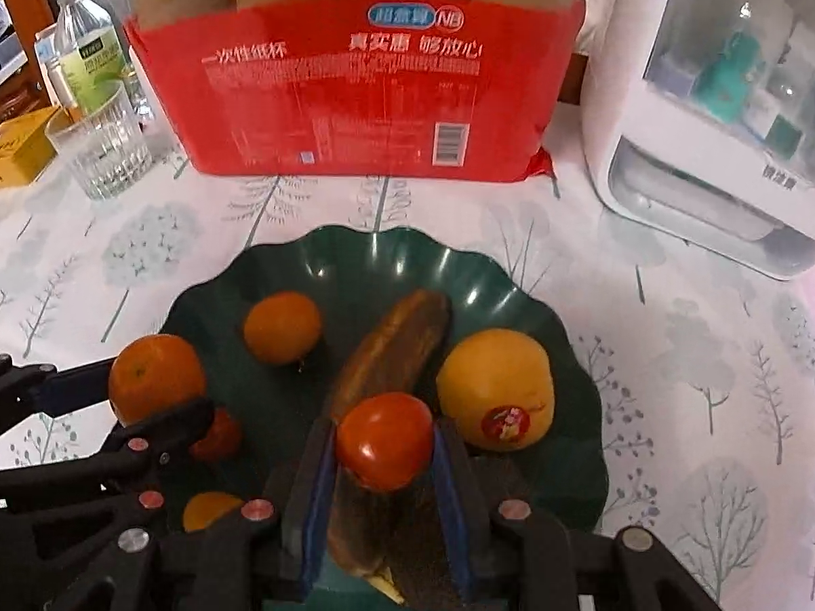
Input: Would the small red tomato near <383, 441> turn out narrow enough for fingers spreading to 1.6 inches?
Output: Yes
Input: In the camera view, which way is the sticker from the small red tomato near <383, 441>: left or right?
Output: right
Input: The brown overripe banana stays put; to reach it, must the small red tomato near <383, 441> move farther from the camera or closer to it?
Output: farther
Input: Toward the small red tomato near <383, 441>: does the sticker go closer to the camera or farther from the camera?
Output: closer
